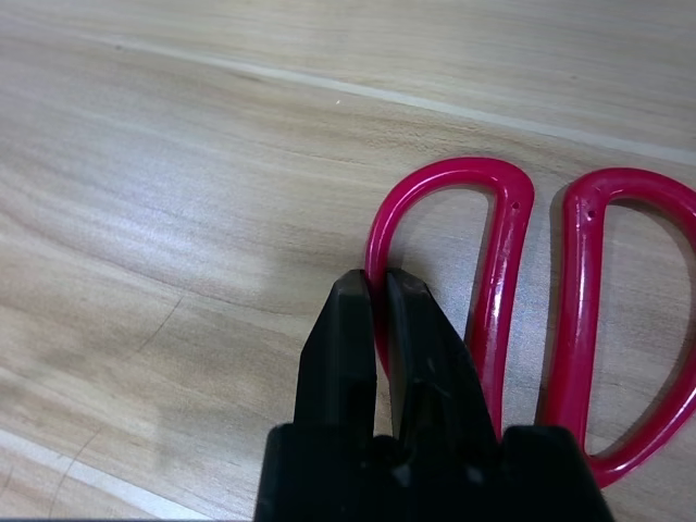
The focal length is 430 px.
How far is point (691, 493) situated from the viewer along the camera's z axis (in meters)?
0.103

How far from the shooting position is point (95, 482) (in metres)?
0.128

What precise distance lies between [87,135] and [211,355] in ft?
0.299

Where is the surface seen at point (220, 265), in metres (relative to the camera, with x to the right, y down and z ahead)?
(-0.039, 0.002, 0.133)

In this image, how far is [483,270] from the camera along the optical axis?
120 millimetres

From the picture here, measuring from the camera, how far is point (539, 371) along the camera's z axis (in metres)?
0.113

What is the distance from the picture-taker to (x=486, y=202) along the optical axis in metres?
0.123

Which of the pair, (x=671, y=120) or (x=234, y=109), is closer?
(x=671, y=120)

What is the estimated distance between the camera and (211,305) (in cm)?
13.2

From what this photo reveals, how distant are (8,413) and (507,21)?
0.660 feet

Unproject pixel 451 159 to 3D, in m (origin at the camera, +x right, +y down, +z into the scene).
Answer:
(0.030, -0.029, 0.123)

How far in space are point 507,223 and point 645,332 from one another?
45mm

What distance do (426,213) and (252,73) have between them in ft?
0.248

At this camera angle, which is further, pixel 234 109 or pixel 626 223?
pixel 234 109

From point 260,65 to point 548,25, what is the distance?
9.2cm

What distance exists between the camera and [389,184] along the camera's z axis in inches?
5.05

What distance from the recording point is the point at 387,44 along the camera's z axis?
0.137 metres

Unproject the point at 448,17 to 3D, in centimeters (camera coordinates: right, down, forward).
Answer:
(3.2, -7.7, 13.5)

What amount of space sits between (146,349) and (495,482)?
0.113 metres

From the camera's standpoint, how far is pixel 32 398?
136mm
